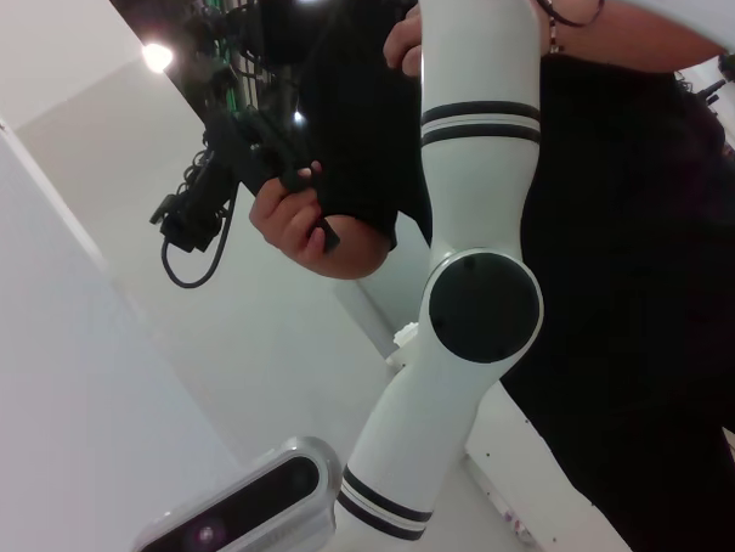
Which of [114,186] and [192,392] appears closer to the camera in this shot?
[192,392]

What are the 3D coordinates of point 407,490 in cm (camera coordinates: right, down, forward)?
(1.9, 10.3, 35.6)

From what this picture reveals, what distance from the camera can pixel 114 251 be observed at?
1.802 meters

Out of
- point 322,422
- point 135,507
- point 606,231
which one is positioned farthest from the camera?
point 322,422

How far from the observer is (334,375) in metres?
1.886

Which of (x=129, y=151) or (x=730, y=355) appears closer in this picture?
(x=730, y=355)

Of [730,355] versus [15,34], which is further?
[15,34]

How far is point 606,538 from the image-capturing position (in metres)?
1.828

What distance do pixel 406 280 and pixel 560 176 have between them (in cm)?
306.4

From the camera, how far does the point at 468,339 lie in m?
0.341

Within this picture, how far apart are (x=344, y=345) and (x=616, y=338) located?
43.56 inches

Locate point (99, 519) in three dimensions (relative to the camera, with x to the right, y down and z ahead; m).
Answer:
(-0.236, 0.214, 0.655)

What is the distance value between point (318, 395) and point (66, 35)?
112.4cm

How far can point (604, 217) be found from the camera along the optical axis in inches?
32.87

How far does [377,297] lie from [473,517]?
6.855ft

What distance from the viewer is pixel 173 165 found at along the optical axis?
1.901 m

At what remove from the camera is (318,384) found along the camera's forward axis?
1.865 m

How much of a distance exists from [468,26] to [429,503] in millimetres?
233

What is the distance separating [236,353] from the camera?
1827 mm

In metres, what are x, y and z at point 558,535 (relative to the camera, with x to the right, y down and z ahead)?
(0.476, 0.648, 1.859)

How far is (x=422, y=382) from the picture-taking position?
1.161 feet

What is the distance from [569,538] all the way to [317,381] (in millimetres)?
736

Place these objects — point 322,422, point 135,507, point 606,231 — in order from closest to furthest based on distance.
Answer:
point 135,507 < point 606,231 < point 322,422
